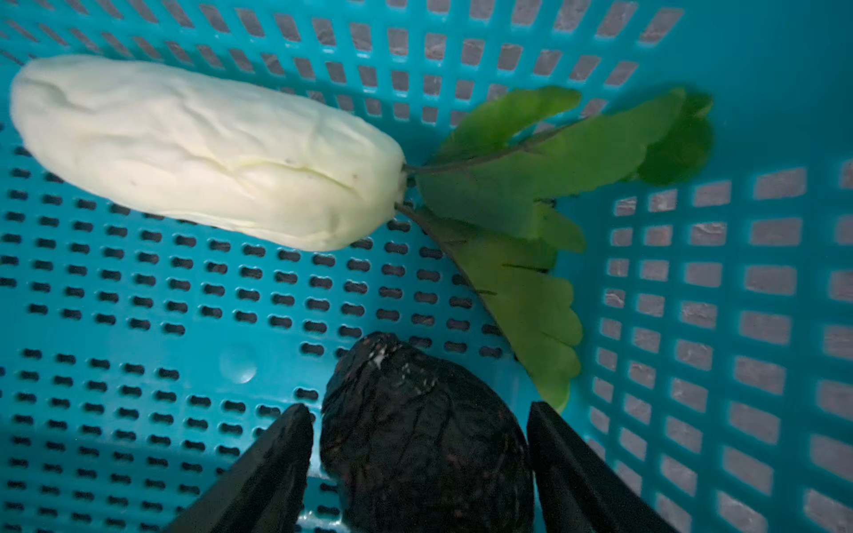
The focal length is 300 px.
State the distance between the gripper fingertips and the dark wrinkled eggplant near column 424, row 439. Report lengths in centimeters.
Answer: 2.1 cm
